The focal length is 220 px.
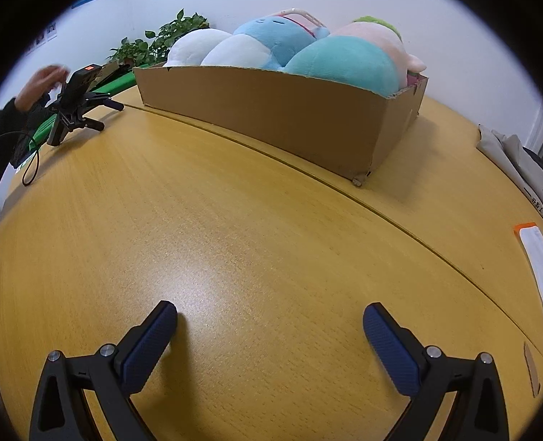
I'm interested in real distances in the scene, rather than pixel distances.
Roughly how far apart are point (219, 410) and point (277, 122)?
0.676ft

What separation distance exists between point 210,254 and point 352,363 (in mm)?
98

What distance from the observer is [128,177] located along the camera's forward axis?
0.591ft

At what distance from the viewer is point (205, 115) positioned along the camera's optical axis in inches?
9.46

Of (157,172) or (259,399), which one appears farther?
(157,172)

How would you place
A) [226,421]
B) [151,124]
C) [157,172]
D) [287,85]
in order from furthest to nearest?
[151,124] → [157,172] → [287,85] → [226,421]

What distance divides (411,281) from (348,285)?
43mm

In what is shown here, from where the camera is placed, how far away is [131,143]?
0.746ft

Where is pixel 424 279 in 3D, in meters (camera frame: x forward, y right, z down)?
(0.111, 0.096, 0.035)

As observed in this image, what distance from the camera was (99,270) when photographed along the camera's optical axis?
4.48 inches

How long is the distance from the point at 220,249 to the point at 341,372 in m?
0.095

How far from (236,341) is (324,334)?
0.139 ft

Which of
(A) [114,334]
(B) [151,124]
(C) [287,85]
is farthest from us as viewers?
(B) [151,124]

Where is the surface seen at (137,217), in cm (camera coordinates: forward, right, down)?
(14.4, -10.0, -0.4)

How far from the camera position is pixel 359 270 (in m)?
0.117

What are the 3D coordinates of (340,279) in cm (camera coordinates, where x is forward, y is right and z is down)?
(11.4, 3.8, 3.2)

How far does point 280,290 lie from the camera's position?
110 millimetres

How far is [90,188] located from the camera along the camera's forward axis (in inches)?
6.86

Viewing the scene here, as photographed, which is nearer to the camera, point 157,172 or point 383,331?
point 383,331

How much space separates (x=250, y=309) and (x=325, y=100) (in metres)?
0.143

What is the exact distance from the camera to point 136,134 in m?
0.246

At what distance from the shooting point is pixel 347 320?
98 mm

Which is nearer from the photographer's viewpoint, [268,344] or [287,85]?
[268,344]
